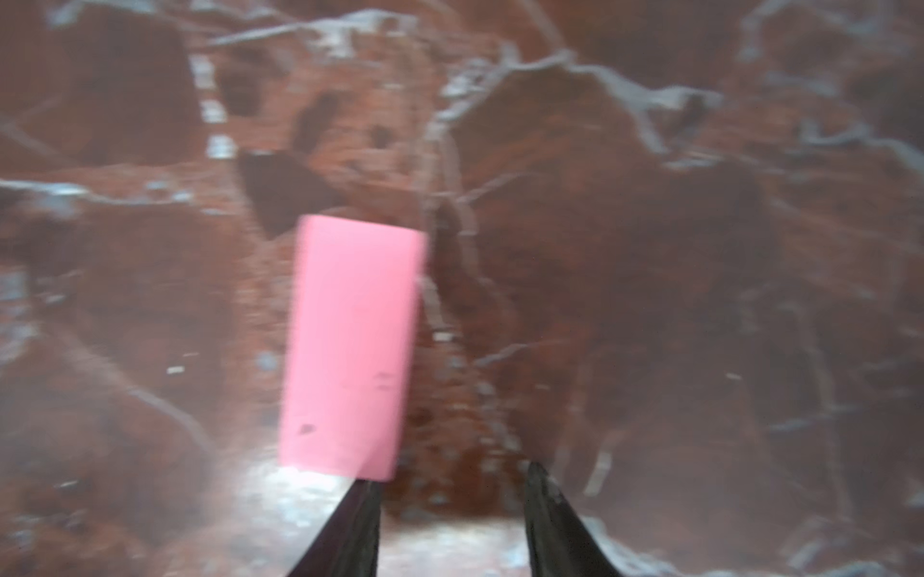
the pink block alignment move from the gripper axis ... Left: 27 mm; up: 24 mm.
